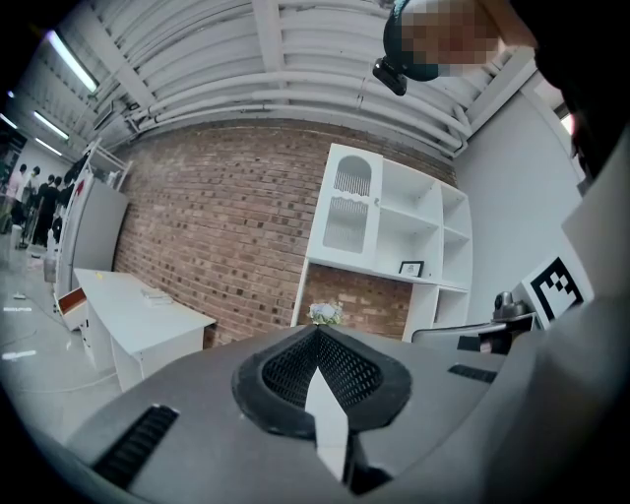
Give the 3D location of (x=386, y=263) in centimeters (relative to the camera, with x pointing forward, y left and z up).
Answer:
(88.6, -44.3, -8.4)

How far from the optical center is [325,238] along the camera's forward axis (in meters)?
0.637

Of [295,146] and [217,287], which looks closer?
[217,287]

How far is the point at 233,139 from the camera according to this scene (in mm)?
1069

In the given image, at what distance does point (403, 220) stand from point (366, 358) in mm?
847

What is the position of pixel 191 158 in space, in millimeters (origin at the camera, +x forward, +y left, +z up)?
(1026, 1186, 868)

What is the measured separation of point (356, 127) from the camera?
1134 mm

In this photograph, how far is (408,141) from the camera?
1129 millimetres

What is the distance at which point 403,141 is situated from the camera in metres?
1.140

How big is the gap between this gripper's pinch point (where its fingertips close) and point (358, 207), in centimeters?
64.1

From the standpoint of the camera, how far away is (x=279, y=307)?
882mm

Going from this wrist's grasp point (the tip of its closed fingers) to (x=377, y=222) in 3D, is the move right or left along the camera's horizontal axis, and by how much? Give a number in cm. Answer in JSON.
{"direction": "right", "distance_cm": 27.5}

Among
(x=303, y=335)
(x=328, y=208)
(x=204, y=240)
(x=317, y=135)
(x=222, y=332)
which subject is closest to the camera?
(x=303, y=335)

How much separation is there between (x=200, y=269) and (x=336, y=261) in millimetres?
949

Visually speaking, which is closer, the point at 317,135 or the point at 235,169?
the point at 235,169

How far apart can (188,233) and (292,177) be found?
0.905 meters

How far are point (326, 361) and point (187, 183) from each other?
5.195 ft

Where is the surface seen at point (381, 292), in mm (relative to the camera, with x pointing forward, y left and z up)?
(921, -433, -285)

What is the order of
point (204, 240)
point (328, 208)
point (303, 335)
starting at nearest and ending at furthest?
point (303, 335), point (328, 208), point (204, 240)

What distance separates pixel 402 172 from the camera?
2.546ft

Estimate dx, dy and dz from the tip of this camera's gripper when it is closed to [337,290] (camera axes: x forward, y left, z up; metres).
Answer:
(0.803, -0.123, -0.205)

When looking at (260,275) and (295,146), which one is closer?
(260,275)

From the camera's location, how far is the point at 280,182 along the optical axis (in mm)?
1010

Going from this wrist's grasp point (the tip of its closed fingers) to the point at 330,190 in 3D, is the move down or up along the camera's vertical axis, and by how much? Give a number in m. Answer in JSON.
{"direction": "up", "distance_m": 0.336}

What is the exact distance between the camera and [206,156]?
1.033 meters

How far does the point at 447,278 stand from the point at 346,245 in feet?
2.627

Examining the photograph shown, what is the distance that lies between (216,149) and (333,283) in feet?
5.025
